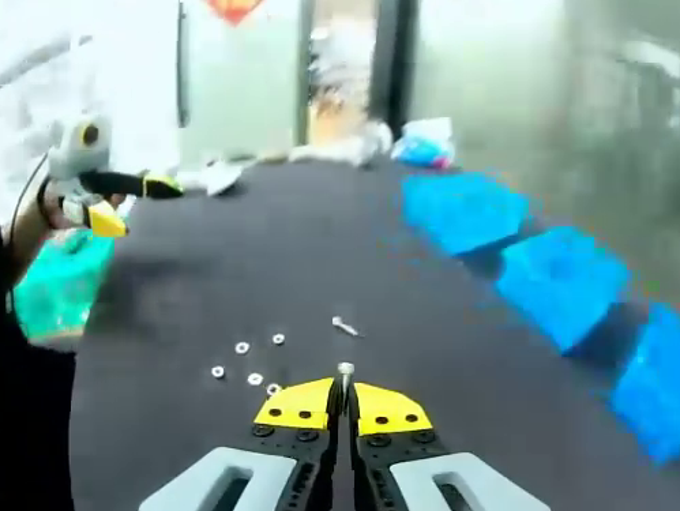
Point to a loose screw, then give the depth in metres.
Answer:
[344, 326], 0.238 metres

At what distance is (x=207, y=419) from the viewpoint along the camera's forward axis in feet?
0.525

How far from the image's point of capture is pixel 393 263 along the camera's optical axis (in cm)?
31.4

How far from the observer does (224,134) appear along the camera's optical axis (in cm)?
150.0

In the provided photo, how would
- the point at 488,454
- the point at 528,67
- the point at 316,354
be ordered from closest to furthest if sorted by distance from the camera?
the point at 488,454, the point at 316,354, the point at 528,67

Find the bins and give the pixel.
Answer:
(564,285)

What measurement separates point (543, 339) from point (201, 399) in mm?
297

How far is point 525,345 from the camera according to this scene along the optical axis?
216 mm

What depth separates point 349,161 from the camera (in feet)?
1.947

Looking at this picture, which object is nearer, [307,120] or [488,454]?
[488,454]

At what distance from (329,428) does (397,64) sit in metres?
0.865

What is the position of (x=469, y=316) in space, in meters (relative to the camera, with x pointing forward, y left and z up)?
(0.249, -0.122, -0.059)

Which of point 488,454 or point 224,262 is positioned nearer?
point 488,454

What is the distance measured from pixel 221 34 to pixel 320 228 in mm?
1540

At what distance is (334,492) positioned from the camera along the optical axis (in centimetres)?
12.7

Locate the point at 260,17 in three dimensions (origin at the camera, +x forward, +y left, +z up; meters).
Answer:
(1.140, 0.447, 1.304)

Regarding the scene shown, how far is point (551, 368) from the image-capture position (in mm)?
192

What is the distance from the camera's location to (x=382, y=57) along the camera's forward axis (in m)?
0.697

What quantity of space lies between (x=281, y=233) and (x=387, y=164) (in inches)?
13.92

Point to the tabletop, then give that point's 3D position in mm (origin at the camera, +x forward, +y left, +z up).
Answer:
[307,278], at (289, 33, -23)
